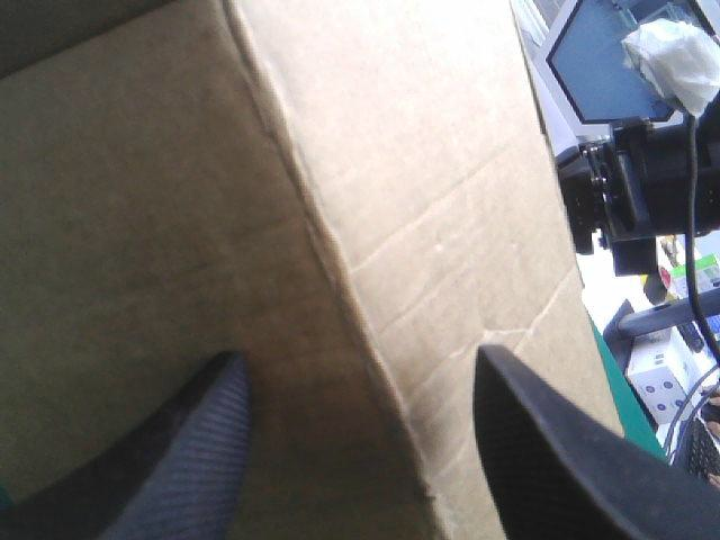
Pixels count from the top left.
Give the depth of the box at x=371, y=282 relative to the camera. Use centimetres. A rough figure will do. Digits only.

11

